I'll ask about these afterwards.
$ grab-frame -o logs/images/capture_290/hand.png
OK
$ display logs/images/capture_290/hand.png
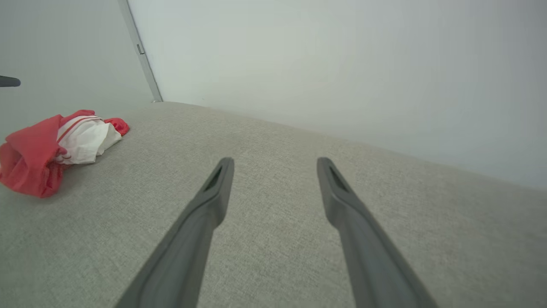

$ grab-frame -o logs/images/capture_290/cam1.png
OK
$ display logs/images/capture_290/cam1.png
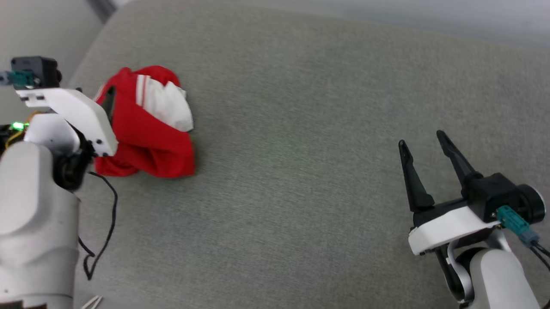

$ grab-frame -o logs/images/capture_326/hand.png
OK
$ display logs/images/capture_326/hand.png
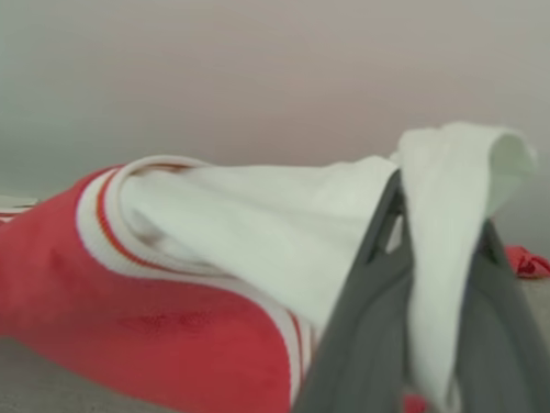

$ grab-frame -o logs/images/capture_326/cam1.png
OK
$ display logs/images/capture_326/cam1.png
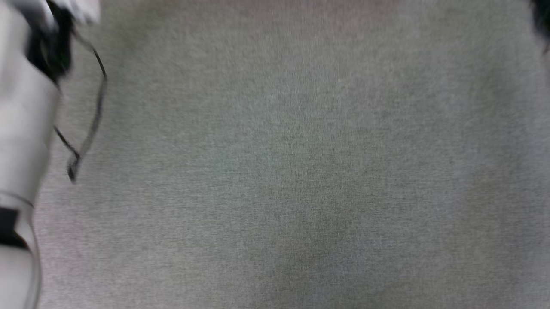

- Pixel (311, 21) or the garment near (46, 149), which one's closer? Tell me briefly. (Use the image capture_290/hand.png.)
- The garment near (46, 149), it seems.
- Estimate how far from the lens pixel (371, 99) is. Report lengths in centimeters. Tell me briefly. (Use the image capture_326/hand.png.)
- Roughly 38.8 centimeters from the viewpoint.
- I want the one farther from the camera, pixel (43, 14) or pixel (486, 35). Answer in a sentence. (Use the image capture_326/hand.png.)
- Pixel (43, 14), it's more distant.
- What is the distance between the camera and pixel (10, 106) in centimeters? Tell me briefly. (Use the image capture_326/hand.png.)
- Approximately 53.1 centimeters.
